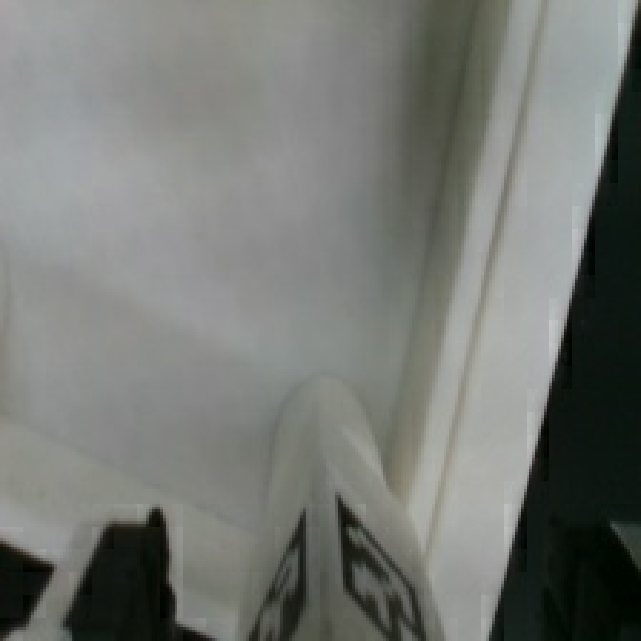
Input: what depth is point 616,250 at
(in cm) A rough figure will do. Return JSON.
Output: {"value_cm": 14}
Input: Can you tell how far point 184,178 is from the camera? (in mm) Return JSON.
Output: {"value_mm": 130}
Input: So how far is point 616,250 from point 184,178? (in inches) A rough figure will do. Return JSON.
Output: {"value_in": 5}
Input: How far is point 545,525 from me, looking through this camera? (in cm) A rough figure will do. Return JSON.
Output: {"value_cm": 15}
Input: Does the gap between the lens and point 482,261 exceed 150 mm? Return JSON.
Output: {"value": false}
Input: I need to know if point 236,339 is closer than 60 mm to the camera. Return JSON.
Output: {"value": false}
